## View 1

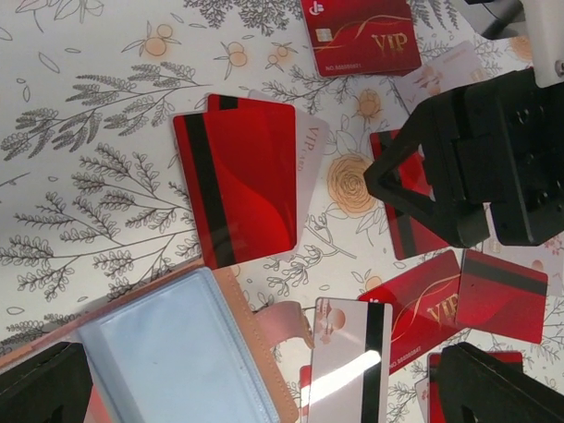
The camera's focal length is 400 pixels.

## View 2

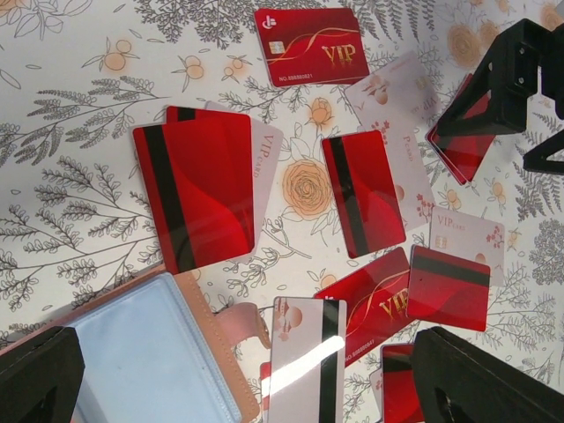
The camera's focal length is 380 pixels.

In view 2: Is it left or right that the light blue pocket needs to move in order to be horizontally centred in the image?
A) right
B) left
A)
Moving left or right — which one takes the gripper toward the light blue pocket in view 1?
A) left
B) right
A)
